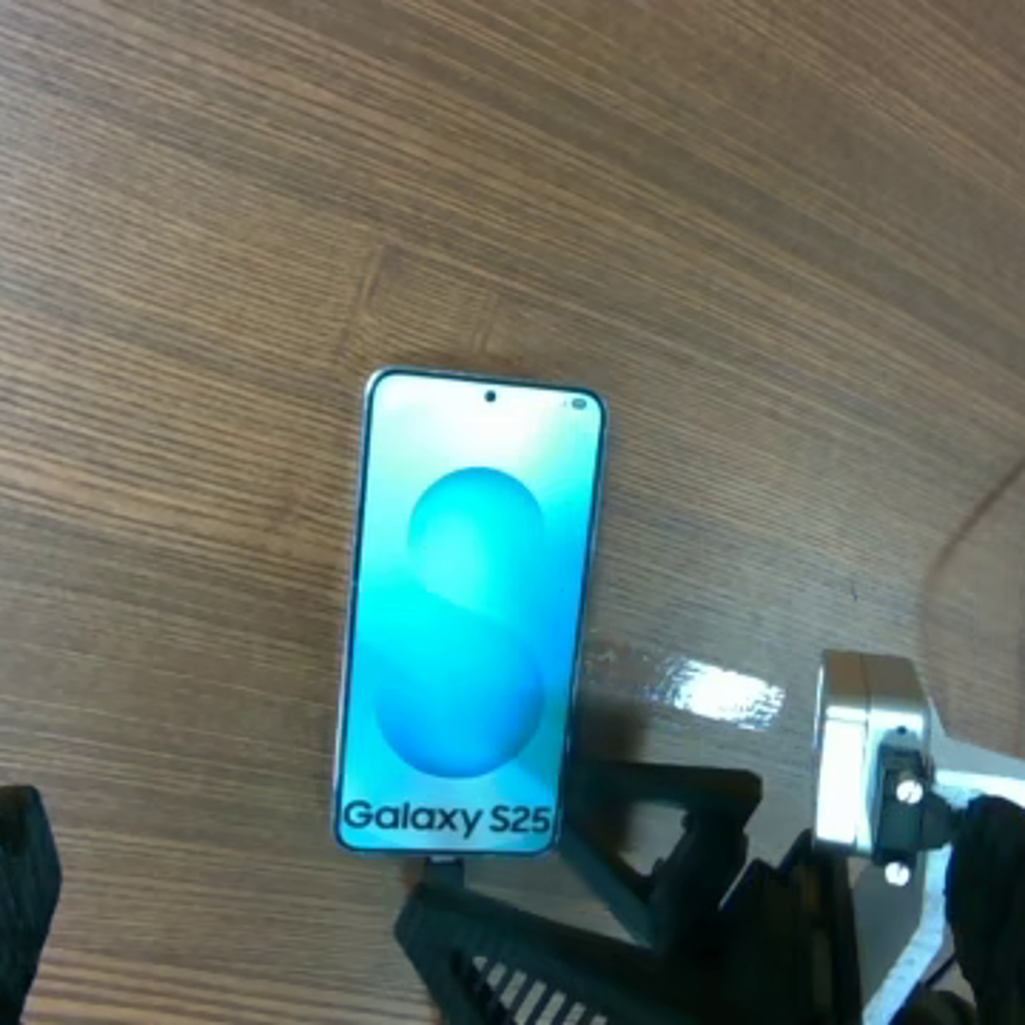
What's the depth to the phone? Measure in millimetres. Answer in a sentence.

Measured from the camera, the phone is 265 mm away.

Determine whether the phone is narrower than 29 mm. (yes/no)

No

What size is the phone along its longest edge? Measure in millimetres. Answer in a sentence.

The longest visible dimension of the phone is 144 mm.

